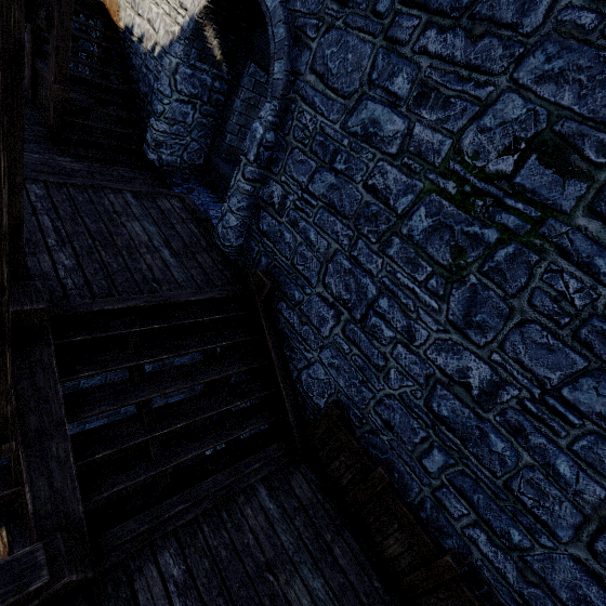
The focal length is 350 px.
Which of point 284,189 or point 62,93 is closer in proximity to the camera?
point 284,189

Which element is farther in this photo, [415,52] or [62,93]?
[62,93]

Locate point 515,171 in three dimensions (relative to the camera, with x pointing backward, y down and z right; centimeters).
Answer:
(-302, -113, 182)

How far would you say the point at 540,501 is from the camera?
3182mm

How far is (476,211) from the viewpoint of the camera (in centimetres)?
327

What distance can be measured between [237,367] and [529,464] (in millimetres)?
3430

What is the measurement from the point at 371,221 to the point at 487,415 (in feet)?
7.66

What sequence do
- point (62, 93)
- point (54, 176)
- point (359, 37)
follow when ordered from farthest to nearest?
point (62, 93)
point (54, 176)
point (359, 37)

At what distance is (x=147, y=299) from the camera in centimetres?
434

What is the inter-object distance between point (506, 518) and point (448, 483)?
0.56 metres

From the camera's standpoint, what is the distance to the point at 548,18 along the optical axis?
9.04ft

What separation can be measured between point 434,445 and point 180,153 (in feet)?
24.3

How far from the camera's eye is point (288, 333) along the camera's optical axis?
5230 mm

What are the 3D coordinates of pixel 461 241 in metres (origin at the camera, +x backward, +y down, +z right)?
(-3.39, -0.59, 1.53)

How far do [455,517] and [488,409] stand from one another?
4.29 ft

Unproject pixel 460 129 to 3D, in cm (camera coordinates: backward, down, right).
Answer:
(-328, -164, 148)

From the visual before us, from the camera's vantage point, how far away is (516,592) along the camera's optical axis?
11.2 ft

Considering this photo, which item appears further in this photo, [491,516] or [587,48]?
[491,516]

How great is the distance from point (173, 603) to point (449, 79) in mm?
5546

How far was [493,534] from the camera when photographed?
349 cm

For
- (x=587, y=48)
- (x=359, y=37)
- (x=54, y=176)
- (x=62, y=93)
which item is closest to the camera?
(x=587, y=48)

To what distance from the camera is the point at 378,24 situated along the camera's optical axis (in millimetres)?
3715

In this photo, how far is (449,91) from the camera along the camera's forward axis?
130 inches
